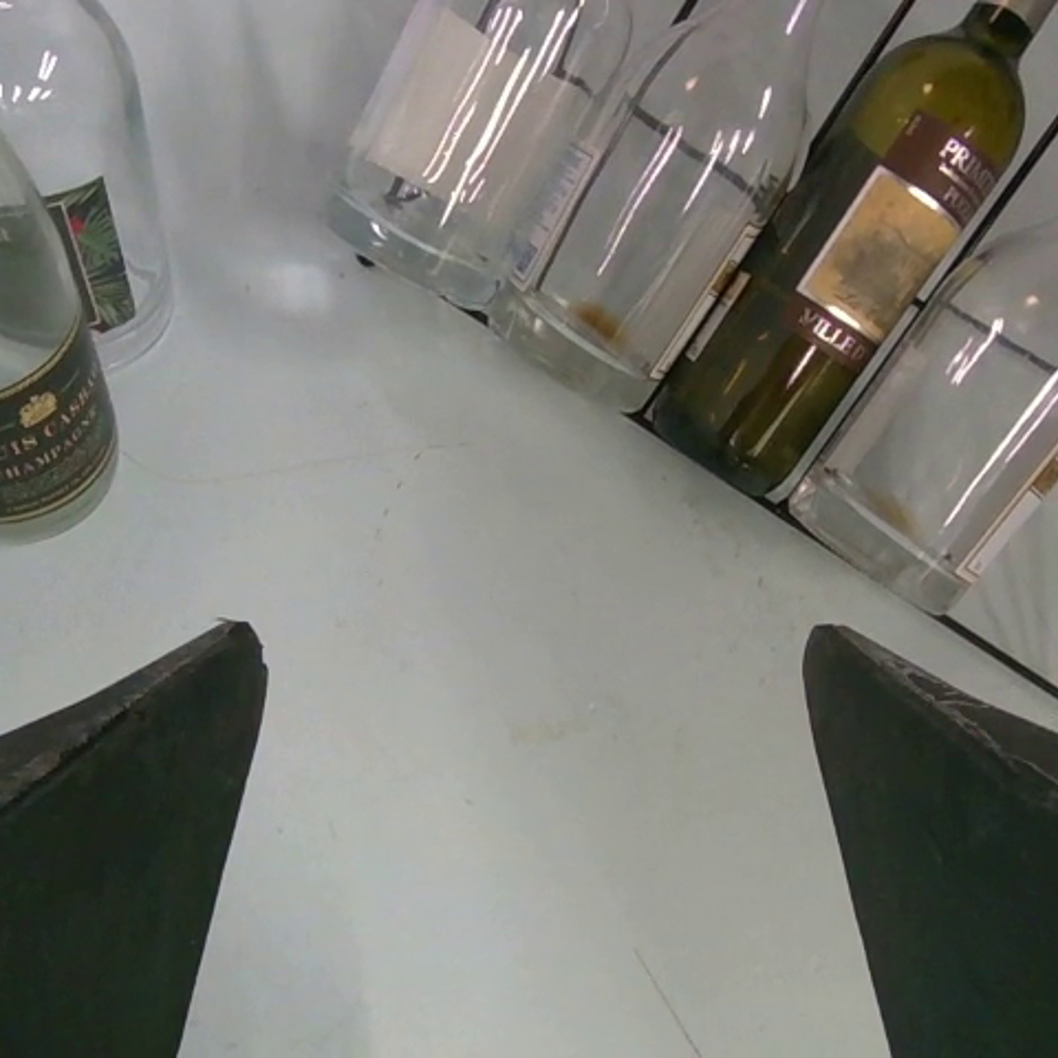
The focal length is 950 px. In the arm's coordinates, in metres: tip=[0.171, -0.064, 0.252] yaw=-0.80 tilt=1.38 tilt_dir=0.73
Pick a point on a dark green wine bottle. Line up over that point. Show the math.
Dark green wine bottle: at (913, 155)
Spot straight below the gripper: (397, 879)
Error right in the image ≈ 0.177 m
Error up in the image ≈ 0.261 m
Image right, in the arm's axes = (cos(yaw), sin(yaw)) = (cos(-0.80), sin(-0.80)) = (0.697, -0.717)
Image up, in the arm's axes = (-sin(yaw), cos(yaw)) = (0.717, 0.697)
Move = error right × image right + error up × image up = 0.177 × (0.697, -0.717) + 0.261 × (0.717, 0.697) = (0.311, 0.055) m
Target = tip + move = (0.171, -0.064) + (0.311, 0.055) = (0.482, -0.009) m
Length of the move = √(0.311² + 0.055²) = 0.316 m
Already lined up (within 0.02 m)? 0.316 ≥ 0.02, so no
